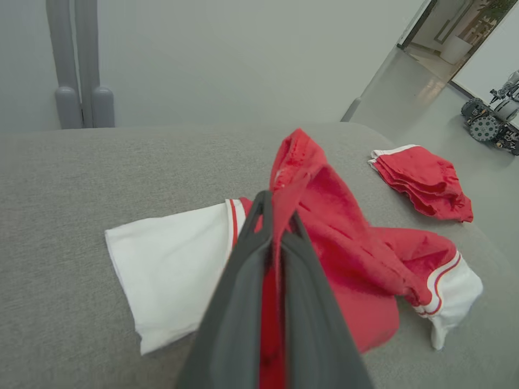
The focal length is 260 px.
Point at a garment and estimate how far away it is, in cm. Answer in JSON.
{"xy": [419, 173], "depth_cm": 44.6}
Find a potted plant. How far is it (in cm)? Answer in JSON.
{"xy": [455, 54], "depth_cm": 359.1}
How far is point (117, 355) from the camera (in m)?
0.175
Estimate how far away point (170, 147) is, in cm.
33.6
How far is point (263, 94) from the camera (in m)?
0.821
